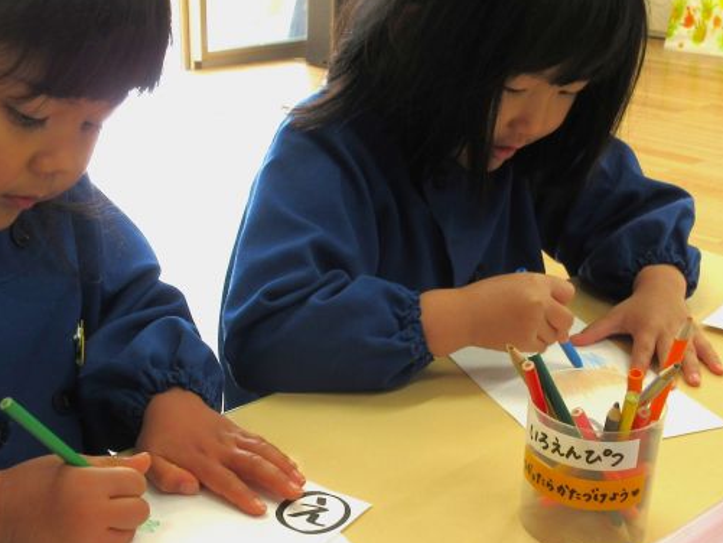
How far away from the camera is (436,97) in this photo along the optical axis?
0.91 meters

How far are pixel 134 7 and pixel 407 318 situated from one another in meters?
0.33

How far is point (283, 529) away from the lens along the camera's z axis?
24.1 inches

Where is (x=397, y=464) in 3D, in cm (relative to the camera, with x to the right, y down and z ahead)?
(2, 13, 70)

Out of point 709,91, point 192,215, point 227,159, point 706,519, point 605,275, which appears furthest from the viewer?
point 709,91

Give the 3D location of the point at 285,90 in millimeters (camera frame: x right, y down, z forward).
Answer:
(-316, -743, 4209)

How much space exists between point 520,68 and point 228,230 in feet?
5.81

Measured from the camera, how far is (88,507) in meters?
0.56

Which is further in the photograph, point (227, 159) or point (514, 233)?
point (227, 159)

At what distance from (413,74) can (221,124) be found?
9.09 feet

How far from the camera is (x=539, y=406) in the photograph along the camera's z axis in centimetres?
61

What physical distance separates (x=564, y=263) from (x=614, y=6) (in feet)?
1.29

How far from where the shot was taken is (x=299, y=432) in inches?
29.0

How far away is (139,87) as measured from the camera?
0.68m

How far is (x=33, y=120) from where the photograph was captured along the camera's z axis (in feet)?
2.09

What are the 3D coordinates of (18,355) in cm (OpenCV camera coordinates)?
(-26, 6, 77)

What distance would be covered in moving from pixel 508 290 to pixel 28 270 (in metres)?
0.38

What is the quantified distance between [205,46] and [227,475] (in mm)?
4144

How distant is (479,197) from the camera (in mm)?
1048

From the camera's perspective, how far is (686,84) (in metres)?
4.37

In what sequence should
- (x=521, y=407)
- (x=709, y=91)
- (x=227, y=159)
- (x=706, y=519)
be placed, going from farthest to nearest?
(x=709, y=91)
(x=227, y=159)
(x=521, y=407)
(x=706, y=519)

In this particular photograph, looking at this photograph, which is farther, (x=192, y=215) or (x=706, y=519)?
(x=192, y=215)
